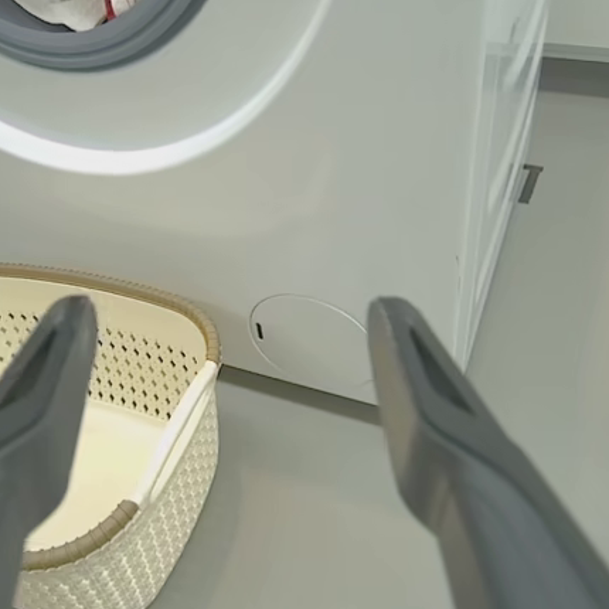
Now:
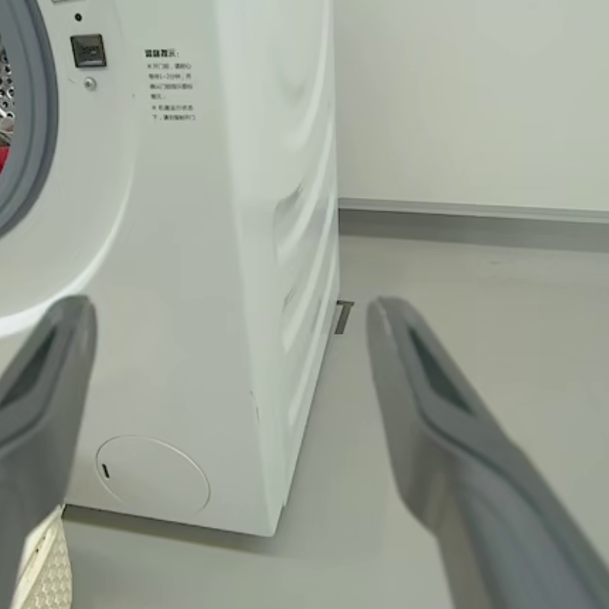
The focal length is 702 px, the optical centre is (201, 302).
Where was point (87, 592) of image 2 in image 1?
[233, 457]
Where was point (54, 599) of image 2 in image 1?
[198, 464]
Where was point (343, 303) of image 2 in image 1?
[530, 168]
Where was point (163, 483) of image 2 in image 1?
[321, 352]
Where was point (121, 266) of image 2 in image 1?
[307, 89]
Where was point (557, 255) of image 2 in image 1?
out of view
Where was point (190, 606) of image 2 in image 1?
[339, 487]
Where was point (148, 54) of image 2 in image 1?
out of view
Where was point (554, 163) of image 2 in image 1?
out of view
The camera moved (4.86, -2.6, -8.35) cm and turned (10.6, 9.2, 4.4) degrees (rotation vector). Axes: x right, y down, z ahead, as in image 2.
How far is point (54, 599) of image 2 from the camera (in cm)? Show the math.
In image 1: (198, 464)
Lens distortion: small
Without the rotation = (198, 464) rotated by (-10.6, -9.2, -4.4) degrees = (99, 616)
Shift in x = 99 - 54 = 45 px
Pixels from centre = 99 - 201 = -102 px
Depth = (focal length × move right - pixels from centre × move ahead) / shift = (702 × 4.86 - (-102) × (-8.35)) / 45 = (3411.72 - 851.7) / 45 = 2560.02 / 45 = 56.9 cm
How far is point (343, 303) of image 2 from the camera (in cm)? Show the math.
In image 1: (530, 168)
Lens distortion: small
Without the rotation = (530, 168) rotated by (-10.6, -9.2, -4.4) degrees = (391, 285)
Shift in x = 391 - 343 = 48 px
Pixels from centre = 391 - 201 = 190 px
Depth = (focal length × move right - pixels from centre × move ahead) / shift = (702 × 4.86 - 190 × (-8.35)) / 48 = (3411.72 - (-1586.5)) / 48 = 4998.22 / 48 = 104.1 cm
